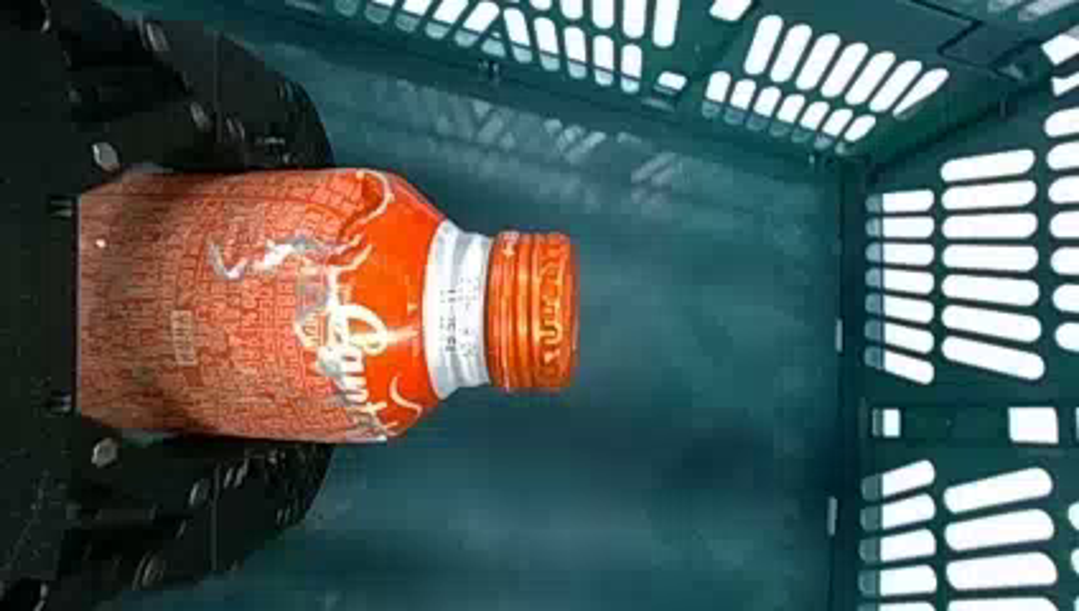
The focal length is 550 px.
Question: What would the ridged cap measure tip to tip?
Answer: Around 4.1 cm.

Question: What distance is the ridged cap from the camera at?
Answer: Around 13.6 cm.

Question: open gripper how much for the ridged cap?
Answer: Around 2.3 cm.

